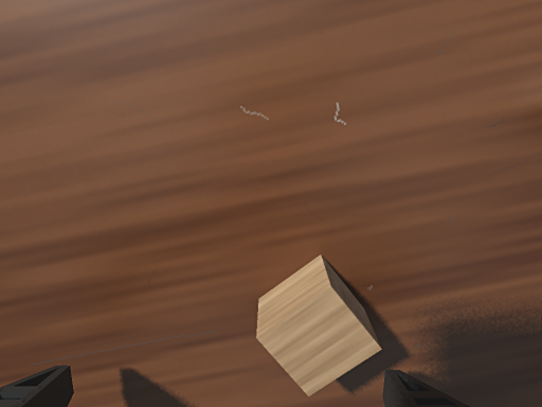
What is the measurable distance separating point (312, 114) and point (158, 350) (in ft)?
0.240

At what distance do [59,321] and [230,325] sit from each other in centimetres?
4.5

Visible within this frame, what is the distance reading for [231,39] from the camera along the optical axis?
3.47 inches

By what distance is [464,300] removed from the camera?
104mm

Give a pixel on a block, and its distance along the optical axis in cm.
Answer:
[314, 326], 8.6 cm

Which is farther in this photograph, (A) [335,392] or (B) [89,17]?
(A) [335,392]

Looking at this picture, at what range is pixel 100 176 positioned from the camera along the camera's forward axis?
9.6 centimetres

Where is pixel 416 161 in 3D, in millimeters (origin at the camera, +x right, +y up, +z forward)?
(34, 10, 95)

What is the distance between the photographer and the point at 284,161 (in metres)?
0.095

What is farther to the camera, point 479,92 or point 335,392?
point 335,392

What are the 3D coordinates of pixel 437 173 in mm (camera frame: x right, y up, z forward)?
(40, 7, 96)

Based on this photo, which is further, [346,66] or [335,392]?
[335,392]

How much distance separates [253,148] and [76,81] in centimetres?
4.2

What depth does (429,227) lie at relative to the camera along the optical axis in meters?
0.099

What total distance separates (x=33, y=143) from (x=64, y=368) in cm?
5.2

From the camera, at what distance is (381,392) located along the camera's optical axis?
11.1cm

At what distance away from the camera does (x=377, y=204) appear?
97mm

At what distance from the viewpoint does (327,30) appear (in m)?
0.088
